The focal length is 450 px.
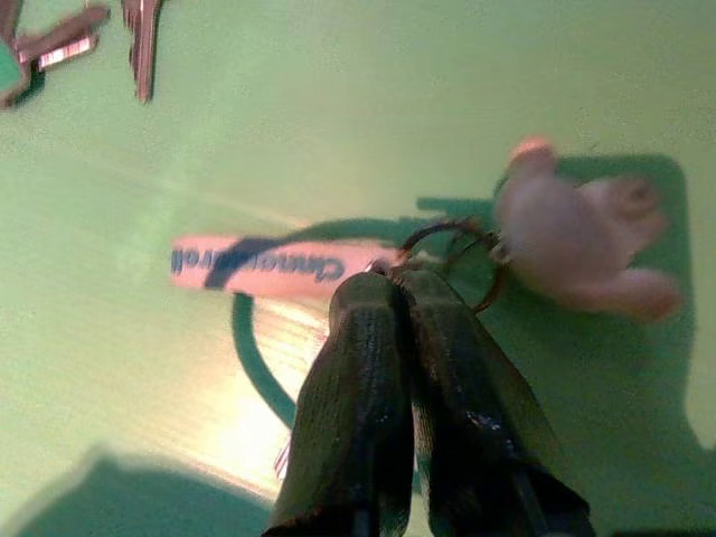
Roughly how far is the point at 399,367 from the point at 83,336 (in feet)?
0.342

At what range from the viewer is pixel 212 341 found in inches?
4.83

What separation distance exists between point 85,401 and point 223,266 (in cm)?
5.4

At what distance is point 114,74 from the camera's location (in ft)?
0.453

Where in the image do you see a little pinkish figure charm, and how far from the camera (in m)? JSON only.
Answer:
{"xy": [576, 239], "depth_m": 0.100}

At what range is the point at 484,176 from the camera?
4.76 inches

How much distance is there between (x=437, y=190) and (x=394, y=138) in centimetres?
2.0

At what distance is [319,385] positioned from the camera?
2.59 inches

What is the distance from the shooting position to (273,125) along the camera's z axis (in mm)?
131

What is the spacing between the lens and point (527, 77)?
0.124m

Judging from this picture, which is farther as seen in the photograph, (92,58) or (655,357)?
(92,58)

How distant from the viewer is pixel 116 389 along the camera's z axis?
0.408 ft

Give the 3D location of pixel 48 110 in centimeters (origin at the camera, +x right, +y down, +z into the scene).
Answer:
(-9.5, -4.8, 13.9)

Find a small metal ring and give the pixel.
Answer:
(453, 252)

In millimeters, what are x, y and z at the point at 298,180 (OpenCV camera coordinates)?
(-16, -24, 127)

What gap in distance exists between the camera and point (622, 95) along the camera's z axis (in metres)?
0.121

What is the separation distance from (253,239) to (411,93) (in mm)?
61
